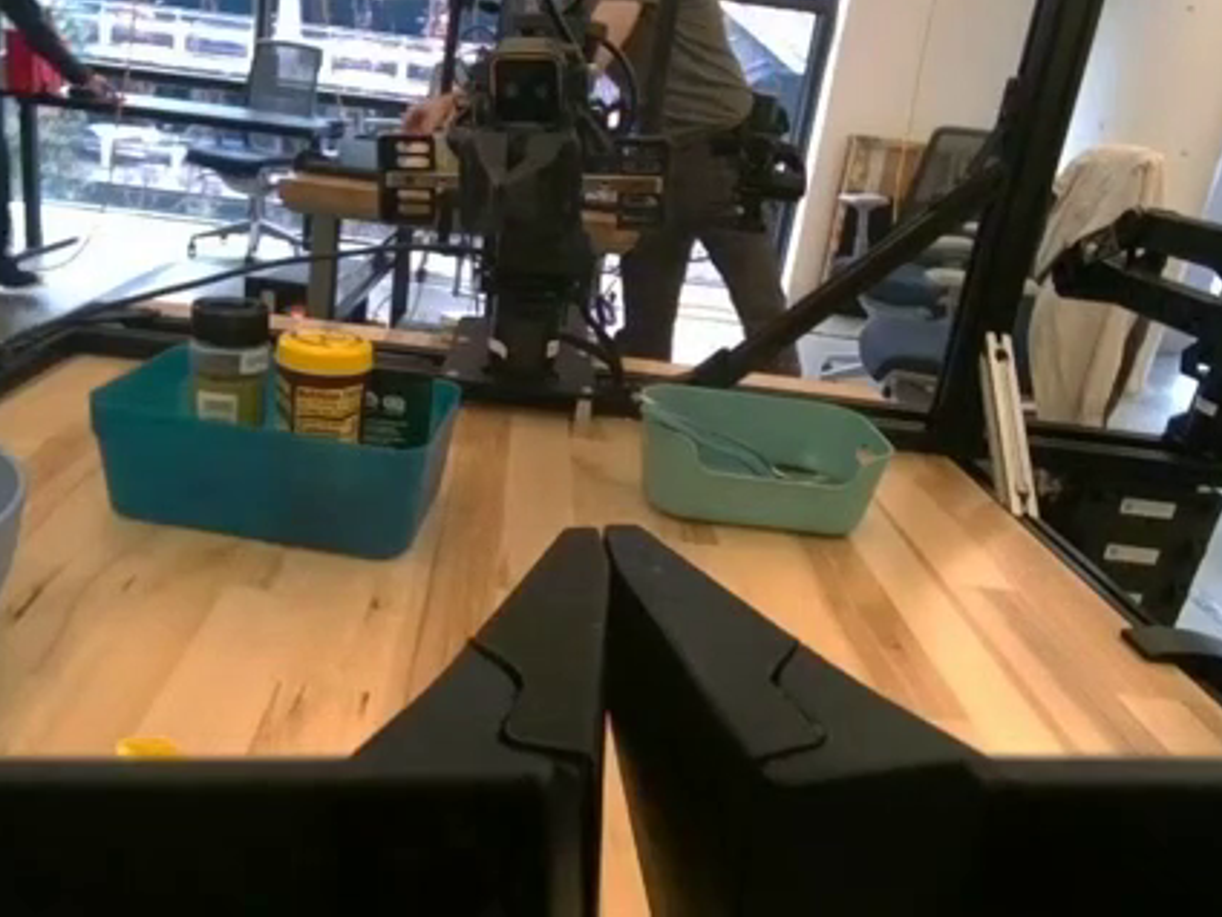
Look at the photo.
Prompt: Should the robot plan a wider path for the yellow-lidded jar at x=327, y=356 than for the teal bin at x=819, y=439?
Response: No.

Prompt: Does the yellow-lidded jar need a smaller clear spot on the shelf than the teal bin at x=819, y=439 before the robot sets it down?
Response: Yes.

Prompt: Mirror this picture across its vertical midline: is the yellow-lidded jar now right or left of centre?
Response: Right.

